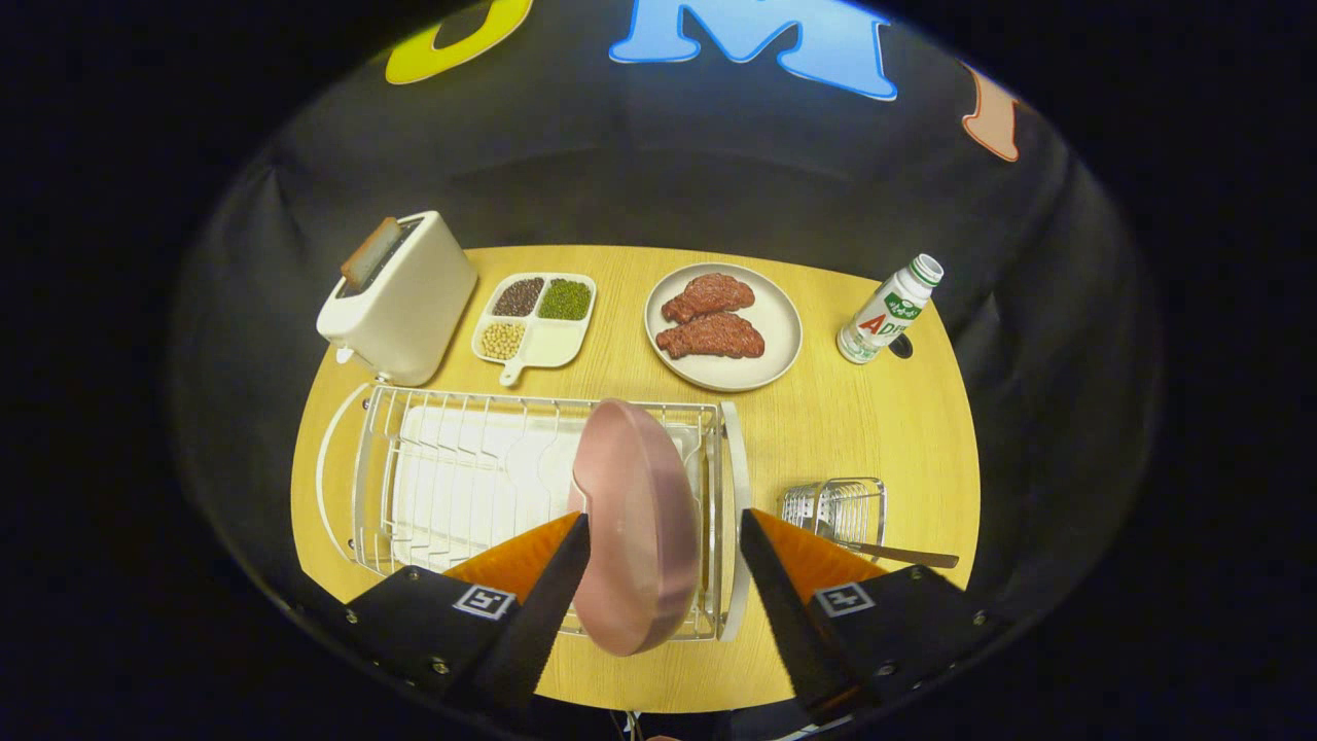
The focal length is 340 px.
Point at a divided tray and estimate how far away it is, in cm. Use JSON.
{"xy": [535, 319], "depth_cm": 40.9}
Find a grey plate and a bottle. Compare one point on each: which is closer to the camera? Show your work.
Grey plate: pixel (781, 329), depth ≈ 42.3 cm
Bottle: pixel (887, 310), depth ≈ 31.5 cm
Compare the depths: 31.5 < 42.3
Answer: bottle
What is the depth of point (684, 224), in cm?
46.4
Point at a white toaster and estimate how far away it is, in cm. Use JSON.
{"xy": [396, 302], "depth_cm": 27.3}
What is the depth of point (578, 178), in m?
0.382
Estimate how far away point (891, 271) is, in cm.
49.4
